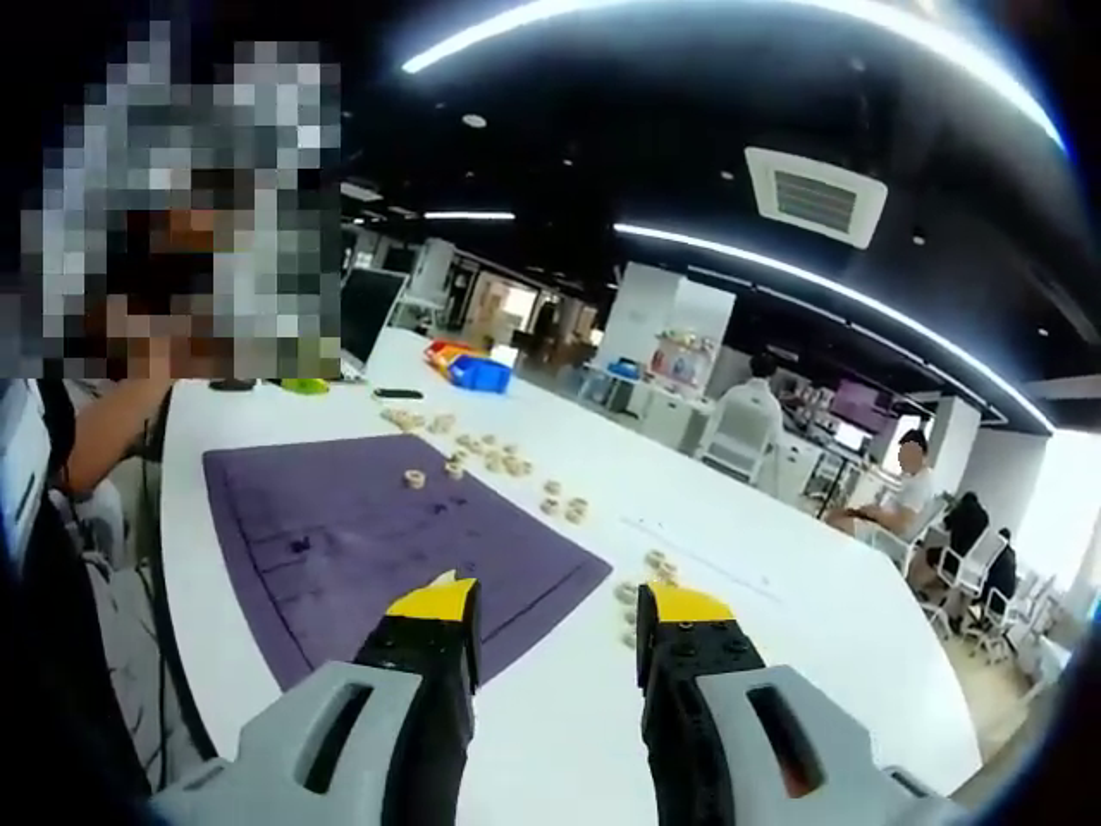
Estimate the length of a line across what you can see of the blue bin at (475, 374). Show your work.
Physical size ~ 17.9 cm
Edge pixels: (449, 367), (507, 381)
Apparent size = sqrt((507 - 449)**2 + (381 - 367)**2) = 60 px
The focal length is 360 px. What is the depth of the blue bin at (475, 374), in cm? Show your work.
Depth = focal length * physical size / apparent size = 360 * 17.9 / 60 = 107.4 cm
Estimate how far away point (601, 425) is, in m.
1.10
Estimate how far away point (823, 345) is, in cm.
448.0
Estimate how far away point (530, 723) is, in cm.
18.1
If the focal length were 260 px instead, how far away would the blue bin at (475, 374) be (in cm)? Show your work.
Depth = focal length * physical size / apparent size = 260 * 17.9 / 60 = 77.6 cm
